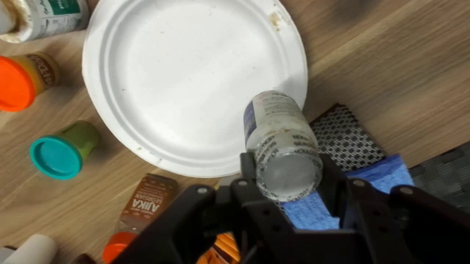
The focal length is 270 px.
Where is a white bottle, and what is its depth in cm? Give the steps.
Pixel: (281, 117)
Endpoints: (254, 154), (314, 135)
Span in pixels = sqrt((314 - 254)**2 + (154 - 135)**2) = 63 px
Real span ~ 3.8 cm
Distance = focal length * real span / span in pixels = 270 * 3.8 / 63 = 16.3 cm
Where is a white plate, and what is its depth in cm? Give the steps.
Pixel: (183, 73)
Endpoints: (87, 88), (307, 88)
Span in pixels = 307 - 87 = 220 px
Real span ~ 22.1 cm
Distance = focal length * real span / span in pixels = 270 * 22.1 / 220 = 27.1 cm
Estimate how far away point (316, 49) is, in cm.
26.1
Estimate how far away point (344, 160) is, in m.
0.24
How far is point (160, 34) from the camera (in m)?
0.26
